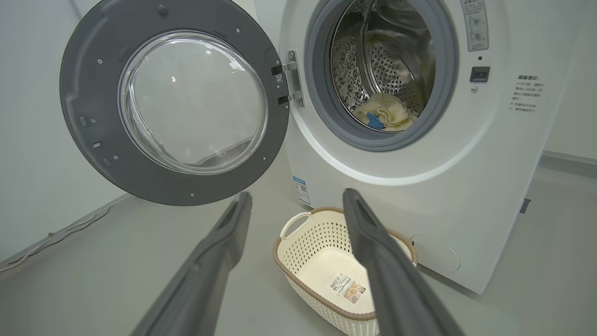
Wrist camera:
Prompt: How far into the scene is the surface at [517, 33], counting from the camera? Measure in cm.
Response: Approximately 25 centimetres.

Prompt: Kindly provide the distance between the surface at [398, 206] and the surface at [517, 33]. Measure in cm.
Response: Approximately 35 centimetres.

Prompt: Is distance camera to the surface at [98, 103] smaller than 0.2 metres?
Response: Nope.

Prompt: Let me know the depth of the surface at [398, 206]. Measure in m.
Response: Approximately 0.50 metres.

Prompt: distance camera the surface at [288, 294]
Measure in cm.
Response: Approximately 56 centimetres.

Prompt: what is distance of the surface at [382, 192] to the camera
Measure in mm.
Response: Approximately 519 millimetres.

